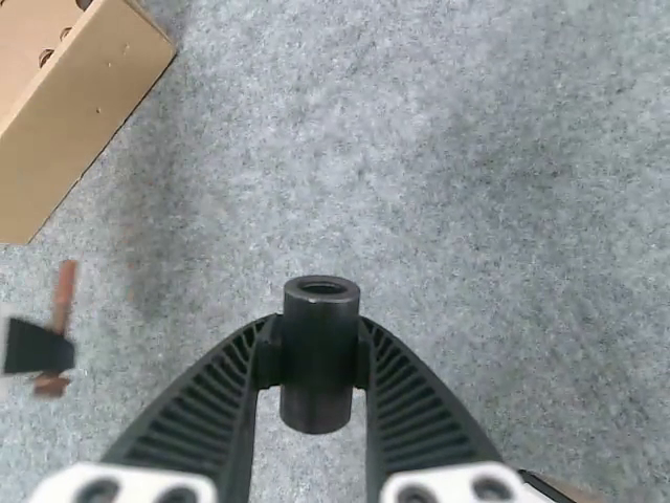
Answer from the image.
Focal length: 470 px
The black sleeve located at [317, 367] is how far from the camera? Round it. Reply in plain English.
Answer: The estimated depth of the black sleeve located at [317, 367] from the camera is 12 centimetres.
Figure out whether the surface at [652, 283] or the surface at [157, 444] is nearer the camera. Reply in plain English.
Answer: Depth-wise, of the surface at [157, 444] and the surface at [652, 283], the nearer is the surface at [157, 444].
I need to know: is the surface at [535, 83] nearer the camera than the surface at [613, 438] is? Reply YES or NO.
Answer: NO
